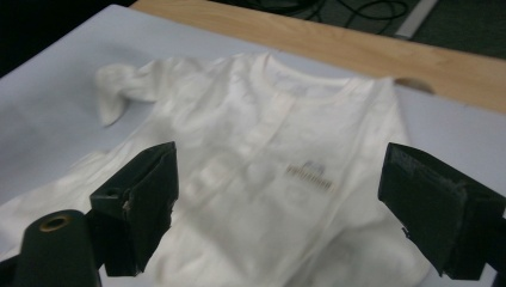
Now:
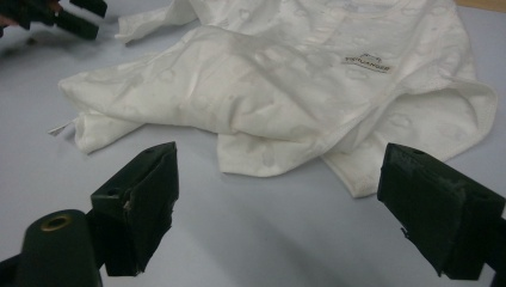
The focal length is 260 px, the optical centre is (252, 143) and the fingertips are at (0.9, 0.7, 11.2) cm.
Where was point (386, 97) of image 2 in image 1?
[322, 236]
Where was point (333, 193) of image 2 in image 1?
out of view
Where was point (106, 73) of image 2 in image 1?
[42, 195]
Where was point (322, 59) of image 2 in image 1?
[265, 170]
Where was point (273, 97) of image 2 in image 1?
[202, 248]
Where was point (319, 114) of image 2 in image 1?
[250, 263]
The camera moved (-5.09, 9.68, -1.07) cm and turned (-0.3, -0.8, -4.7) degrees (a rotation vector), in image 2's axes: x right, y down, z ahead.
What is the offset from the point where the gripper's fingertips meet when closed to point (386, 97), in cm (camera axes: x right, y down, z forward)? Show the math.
In image 1: (322, 236)
Lens distortion: small
Without the rotation = (322, 236) rotated by (0.3, 0.8, 4.7) degrees = (318, 240)
Shift in y = 240 − 97 = 143 px
Pixels from centre = 240 − 143 = 97 px
Depth = (focal length × move down − pixels from centre × move ahead) ÷ shift = (260 × 9.68 − 97 × (-1.07)) ÷ 143 = (2516.8 − (-103.79)) ÷ 143 = 2620.59 ÷ 143 = 18.3 cm
Right of the camera = (x − centre x) × depth ÷ focal length = (386 − 252) × 18.3 ÷ 260 = 9.4 cm
Down from the camera = (y − centre y) × depth ÷ focal length = (97 − 143) × 18.3 ÷ 260 = -3.2 cm
Offset = (right, down, depth) − fingertips = (9.4, -3.2, 18.3) − (0.9, 0.7, 11.2) = (8.5, -3.9, 7.1) cm
If I closed now, would that point be between the fingertips? no
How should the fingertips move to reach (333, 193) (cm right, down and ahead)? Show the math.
In image 1: out of view, so can't triangulate
Estimated depth ≈ 16.9 cm
Right of the camera = (x − centre x) × depth ÷ focal length = (333 − 252) × 16.9 ÷ 260 = 5.3 cm
Down from the camera = (y − centre y) × depth ÷ focal length = (193 − 143) × 16.9 ÷ 260 = 3.2 cm
Offset = (right, down, depth) − fingertips = (5.3, 3.2, 16.9) − (0.9, 0.7, 11.2) = (4.4, 2.5, 5.7) cm
If I closed now, would that point be between the fingertips? no
